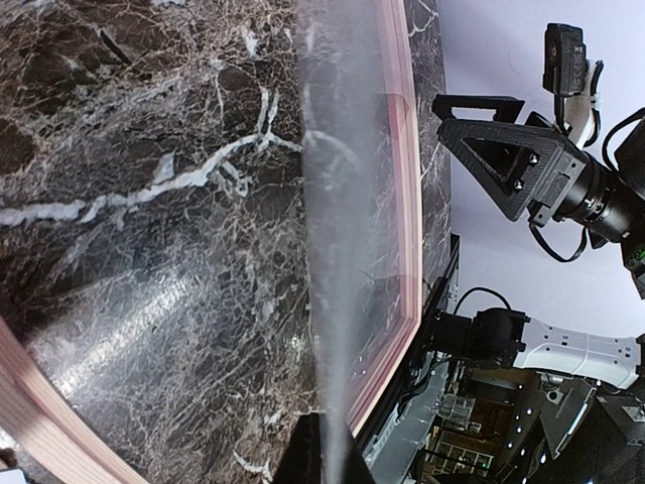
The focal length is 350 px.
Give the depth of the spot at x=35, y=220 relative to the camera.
About 8.2 centimeters.
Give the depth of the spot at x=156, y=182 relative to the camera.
About 11.8 centimeters.
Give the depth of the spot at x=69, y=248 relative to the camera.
About 9.3 centimeters.
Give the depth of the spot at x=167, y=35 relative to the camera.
About 10.7 centimeters.
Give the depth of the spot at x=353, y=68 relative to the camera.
About 21.7 centimeters.
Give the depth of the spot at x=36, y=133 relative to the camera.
About 7.7 centimeters.
